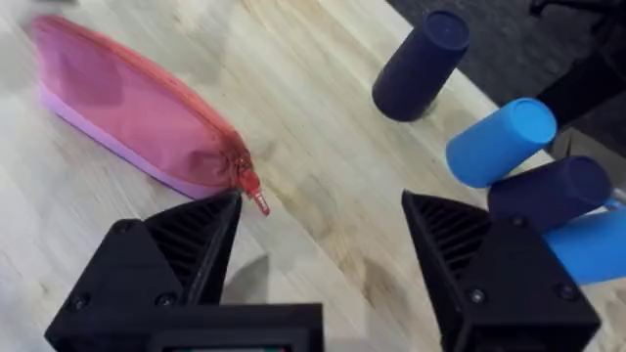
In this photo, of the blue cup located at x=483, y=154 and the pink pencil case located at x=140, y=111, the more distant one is the blue cup.
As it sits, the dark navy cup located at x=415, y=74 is one hundred twenty-two millimetres tall.
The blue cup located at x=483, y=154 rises one hundred four millimetres from the table.
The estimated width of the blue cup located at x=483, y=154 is sixty millimetres.
